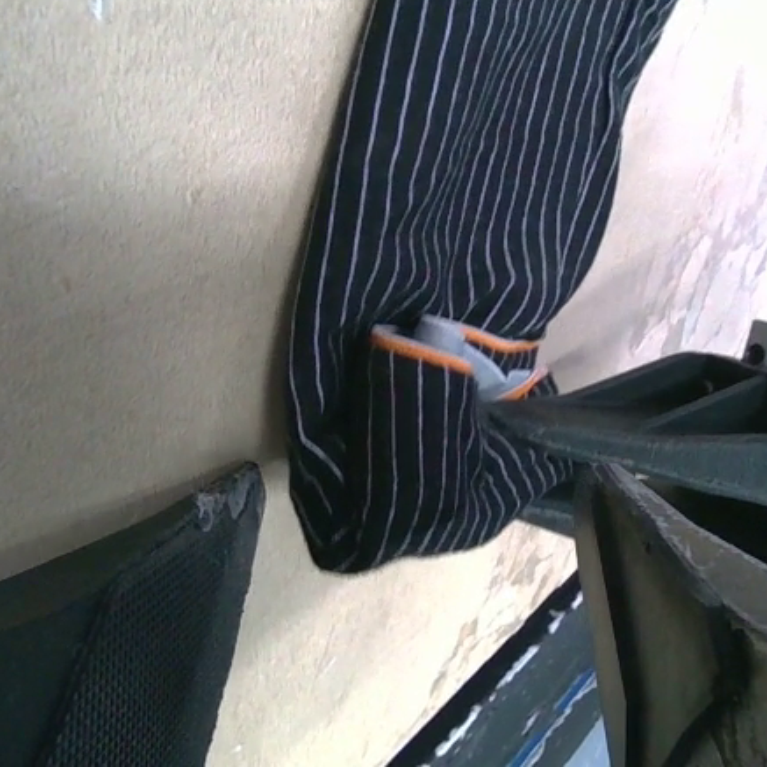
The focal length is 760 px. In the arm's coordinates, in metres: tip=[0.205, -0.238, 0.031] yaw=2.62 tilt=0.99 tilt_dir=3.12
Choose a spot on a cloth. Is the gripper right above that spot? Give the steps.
Cloth: pixel (518, 11)
Spot straight below the gripper: (391, 462)
Error right in the picture ≈ 0.056 m
Error up in the picture ≈ 0.085 m
Picture right, in the arm's axes = (cos(yaw), sin(yaw)) = (cos(2.62), sin(2.62)) = (-0.867, 0.498)
Picture up, in the arm's axes = (-sin(yaw), cos(yaw)) = (-0.498, -0.867)
Move = error right × picture right + error up × picture up = 0.056 × (-0.867, 0.498) + 0.085 × (-0.498, -0.867) = (-0.091, -0.046) m
New position = tip + move = (0.205, -0.238) + (-0.091, -0.046) = (0.114, -0.284) m
Distance to move = √((-0.091)² + (-0.046)²) = 0.102 m
Lined up (within 0.02 m)? 0.102 ≥ 0.02, so no
